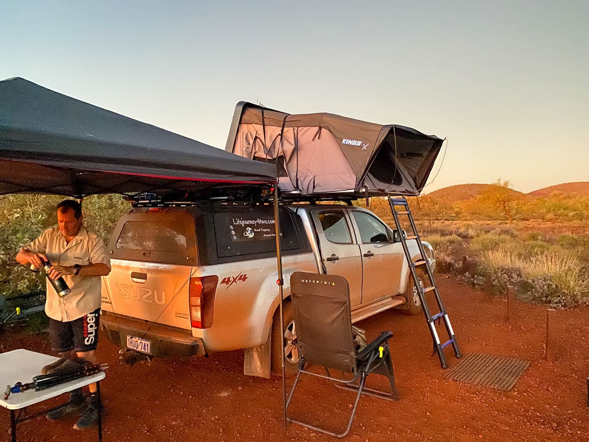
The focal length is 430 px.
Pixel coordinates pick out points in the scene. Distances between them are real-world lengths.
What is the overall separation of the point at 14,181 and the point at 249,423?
10.0 ft

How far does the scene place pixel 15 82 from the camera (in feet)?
9.42

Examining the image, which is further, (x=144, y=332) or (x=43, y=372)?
(x=144, y=332)

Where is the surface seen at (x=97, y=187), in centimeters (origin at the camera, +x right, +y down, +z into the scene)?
(-220, -38, 477)

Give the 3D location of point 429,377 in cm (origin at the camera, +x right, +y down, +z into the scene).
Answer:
(149, 173, 473)

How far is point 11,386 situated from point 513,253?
12.3 metres

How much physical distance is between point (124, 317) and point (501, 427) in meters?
3.68

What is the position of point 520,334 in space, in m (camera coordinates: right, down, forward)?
(3.29, 1.65, 6.22)

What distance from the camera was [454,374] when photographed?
4.81 m

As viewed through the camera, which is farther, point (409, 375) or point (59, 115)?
point (409, 375)

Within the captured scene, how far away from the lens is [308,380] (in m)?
4.75

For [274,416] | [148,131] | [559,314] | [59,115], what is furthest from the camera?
[559,314]

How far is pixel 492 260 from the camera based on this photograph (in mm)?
10719

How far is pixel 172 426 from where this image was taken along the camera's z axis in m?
3.74

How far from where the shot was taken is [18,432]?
143 inches

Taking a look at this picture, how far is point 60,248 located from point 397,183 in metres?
4.02

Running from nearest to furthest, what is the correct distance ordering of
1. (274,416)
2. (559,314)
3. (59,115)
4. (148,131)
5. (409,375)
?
(59,115), (148,131), (274,416), (409,375), (559,314)

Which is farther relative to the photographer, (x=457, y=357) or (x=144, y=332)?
(x=457, y=357)

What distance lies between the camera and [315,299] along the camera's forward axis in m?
3.75

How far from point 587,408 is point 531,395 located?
1.52ft

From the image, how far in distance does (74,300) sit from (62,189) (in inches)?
60.2

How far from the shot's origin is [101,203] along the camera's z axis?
9.20 m

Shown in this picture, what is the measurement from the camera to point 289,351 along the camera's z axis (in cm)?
471
